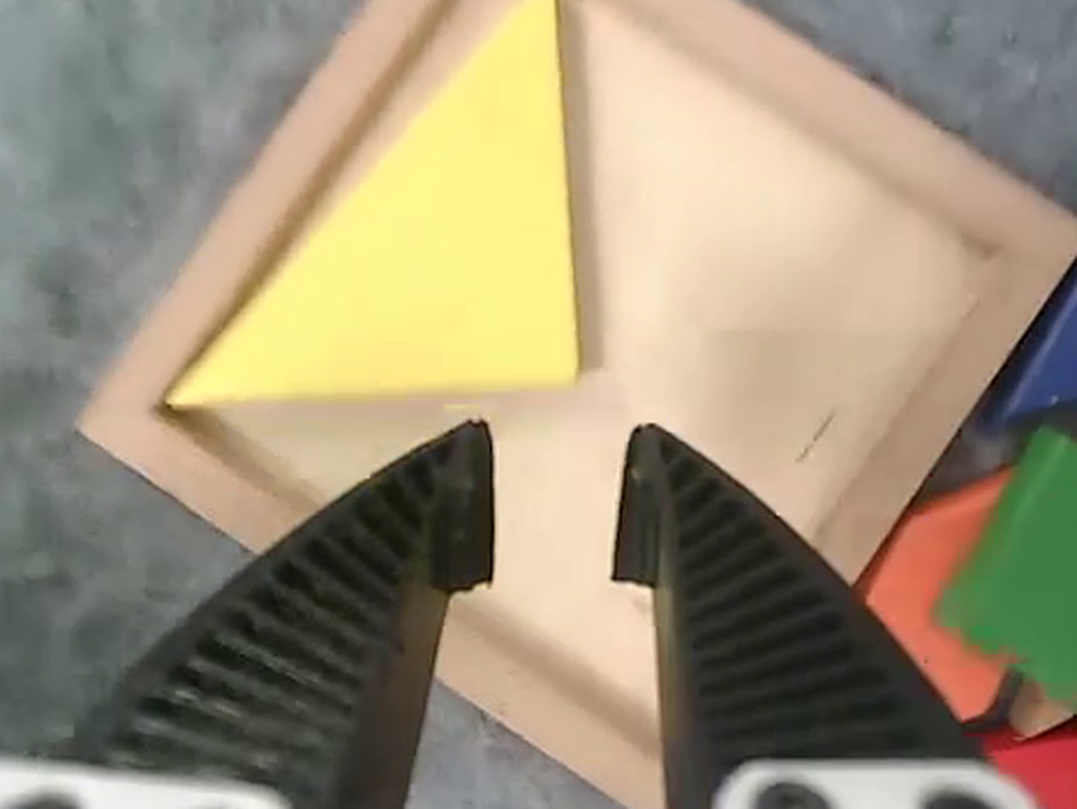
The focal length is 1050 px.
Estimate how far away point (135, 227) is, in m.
0.20
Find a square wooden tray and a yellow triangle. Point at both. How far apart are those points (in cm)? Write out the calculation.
Square wooden tray: at (810, 276), depth ≈ 18.3 cm
Yellow triangle: at (433, 283), depth ≈ 18.9 cm
Gap across the image ≈ 6.6 cm
Depth gap = 18.9 − 18.3 = 0.6 cm
Distance = √(gap across the image² + depth gap²) = √(6.6² + 0.6²) = 6.6 cm
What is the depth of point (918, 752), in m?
0.08
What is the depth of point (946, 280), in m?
0.18
